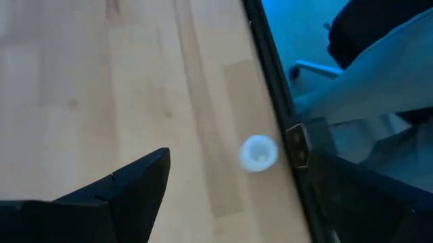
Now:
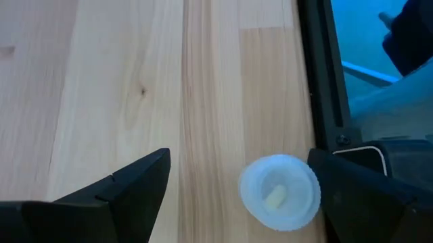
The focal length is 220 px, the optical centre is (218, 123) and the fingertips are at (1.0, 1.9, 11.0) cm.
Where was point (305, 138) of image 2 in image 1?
[271, 124]
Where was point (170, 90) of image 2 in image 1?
[185, 111]
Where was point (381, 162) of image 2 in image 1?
[303, 131]
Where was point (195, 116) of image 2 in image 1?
[204, 124]
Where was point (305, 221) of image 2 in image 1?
[272, 162]
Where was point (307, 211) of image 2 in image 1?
[273, 158]
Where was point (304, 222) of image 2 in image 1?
[272, 162]
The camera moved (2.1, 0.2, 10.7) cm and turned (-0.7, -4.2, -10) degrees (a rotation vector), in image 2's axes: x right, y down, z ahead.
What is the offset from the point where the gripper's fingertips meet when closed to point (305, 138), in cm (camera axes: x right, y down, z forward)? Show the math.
Match in image 1: (271, 124)
Lens distortion: small
Without the rotation = (271, 124) rotated by (0.7, 4.2, 10) degrees = (288, 132)
Disparity in x = 288 - 305 = -17 px
Pixels from centre = 288 - 218 = 70 px
Depth = (focal length * move right - pixels from centre * move ahead) / disparity = (220 * 2.1 - 70 * 10.7) / (-17) = (462 - 749) / (-17) = -287 / (-17) = 16.9 cm
Right of the camera = (x - centre x) * depth / focal length = (305 - 218) * 16.9 / 220 = 6.7 cm
Down from the camera = (y - centre y) * depth / focal length = (138 - 123) * 16.9 / 220 = 1.2 cm
Offset = (right, down, depth) - fingertips = (6.7, 1.2, 16.9) - (1.0, 1.9, 11.0) = (5.7, -0.7, 5.9) cm
Between the fingers? no
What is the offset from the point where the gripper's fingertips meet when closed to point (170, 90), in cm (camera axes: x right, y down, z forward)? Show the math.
Match in image 1: (185, 111)
Lens distortion: small
Without the rotation = (185, 111) rotated by (0.7, 4.2, 10) degrees = (204, 104)
Disparity in x = 204 - 170 = 34 px
Pixels from centre = 204 - 218 = -14 px
Depth = (focal length * move right - pixels from centre * move ahead) / disparity = (220 * 2.1 - (-14) * 10.7) / 34 = (462 - (-149.8)) / 34 = 611.8 / 34 = 18.0 cm
Right of the camera = (x - centre x) * depth / focal length = (170 - 218) * 18.0 / 220 = -3.9 cm
Down from the camera = (y - centre y) * depth / focal length = (90 - 123) * 18.0 / 220 = -2.7 cm
Offset = (right, down, depth) - fingertips = (-3.9, -2.7, 18.0) - (1.0, 1.9, 11.0) = (-4.9, -4.6, 7.0) cm
Between the fingers? no
